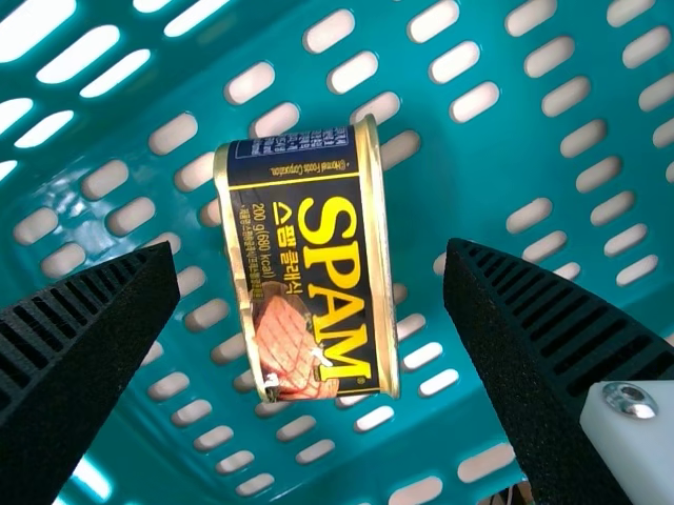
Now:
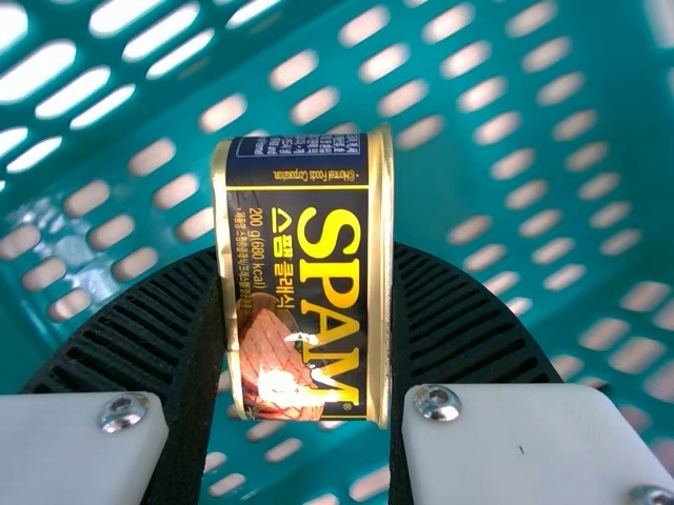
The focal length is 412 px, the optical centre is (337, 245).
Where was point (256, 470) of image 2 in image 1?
[286, 471]
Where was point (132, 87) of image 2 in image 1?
[146, 53]
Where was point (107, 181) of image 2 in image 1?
[127, 160]
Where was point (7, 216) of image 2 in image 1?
[23, 198]
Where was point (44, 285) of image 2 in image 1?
[64, 272]
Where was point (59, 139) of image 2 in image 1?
[70, 112]
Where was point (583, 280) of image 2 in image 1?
[661, 274]
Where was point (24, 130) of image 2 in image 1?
[28, 102]
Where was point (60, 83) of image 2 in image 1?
[62, 42]
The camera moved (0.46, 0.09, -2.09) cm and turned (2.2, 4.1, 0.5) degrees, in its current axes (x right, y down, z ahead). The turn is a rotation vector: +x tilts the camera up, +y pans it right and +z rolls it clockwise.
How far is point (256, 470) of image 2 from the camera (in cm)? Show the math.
Same point in image 1: (286, 471)
Lens distortion: small
Corrected for the turn = (286, 471) rotated by (-2.2, -4.1, -0.5) degrees = (256, 495)
Shift in y = 495 − 470 = 25 px
Pixels from centre = 495 − 245 = 250 px
Depth = (focal length × move down − pixels from centre × move ahead) / shift = (412 × 0.09 − 250 × (-2.09)) / 25 = (37.08 − (-522.5)) / 25 = 559.58 / 25 = 22.4 cm
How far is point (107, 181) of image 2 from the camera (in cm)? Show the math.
Same point in image 1: (127, 160)
Lens distortion: small
Corrected for the turn = (127, 160) rotated by (-2.2, -4.1, -0.5) degrees = (89, 175)
Shift in x = 89 − 107 = -18 px
Pixels from centre = 89 − 337 = -248 px
Depth = (focal length × move right − pixels from centre × move ahead) / shift = (412 × 0.46 − (-248) × (-2.09)) / (-18) = (189.52 − 518.32) / (-18) = -328.8 / (-18) = 18.3 cm
